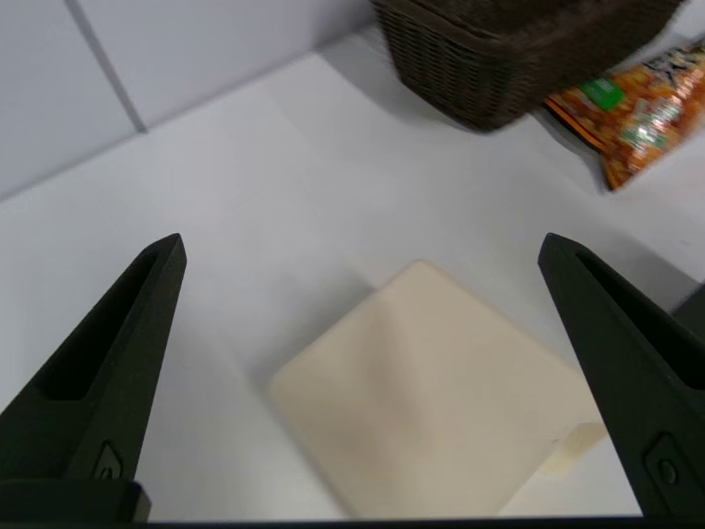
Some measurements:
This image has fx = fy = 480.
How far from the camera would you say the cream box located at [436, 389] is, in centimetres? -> approximately 21.0 centimetres
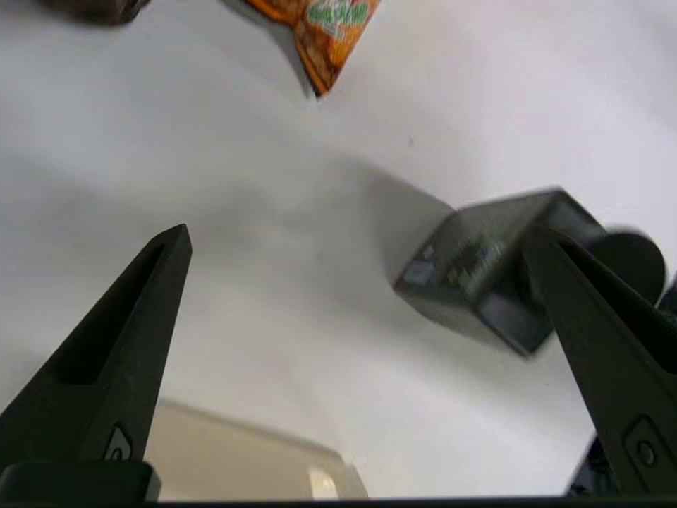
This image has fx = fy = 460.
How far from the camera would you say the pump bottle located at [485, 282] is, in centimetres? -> approximately 16.7 centimetres
